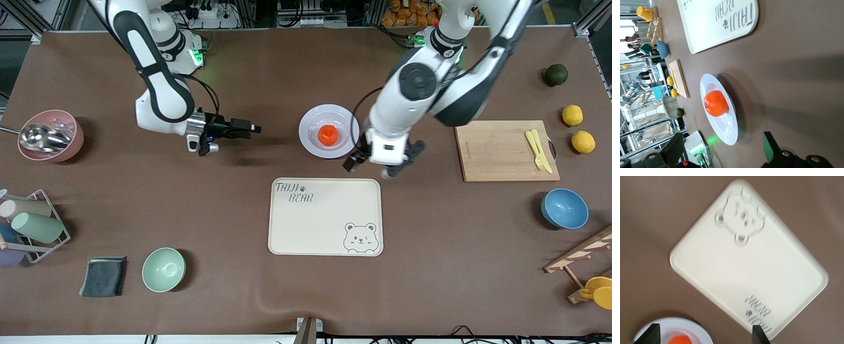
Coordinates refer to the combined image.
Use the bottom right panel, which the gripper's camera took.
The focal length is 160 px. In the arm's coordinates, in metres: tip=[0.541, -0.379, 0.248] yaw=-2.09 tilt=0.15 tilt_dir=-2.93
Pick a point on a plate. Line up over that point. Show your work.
Plate: pixel (703, 342)
Going straight down, the gripper lands at: (702, 279)
Gap right in the picture ≈ -0.002 m
Gap up in the picture ≈ -0.173 m
Picture right, in the arm's axes = (cos(yaw), sin(yaw)) = (cos(-2.09), sin(-2.09)) = (-0.496, -0.868)
Picture up, in the arm's axes = (-sin(yaw), cos(yaw)) = (0.868, -0.496)
Move = gap right * picture right + gap up * picture up = -0.002 * (-0.496, -0.868) + (-0.173) * (0.868, -0.496) = (-0.149, 0.088) m
Target = tip + move = (0.541, -0.379) + (-0.149, 0.088) = (0.392, -0.291) m
Length of the move = sqrt((-0.149)^2 + 0.088^2) = 0.173 m
Lined up before the move (within 0.02 m)? 0.173 >= 0.02, so no
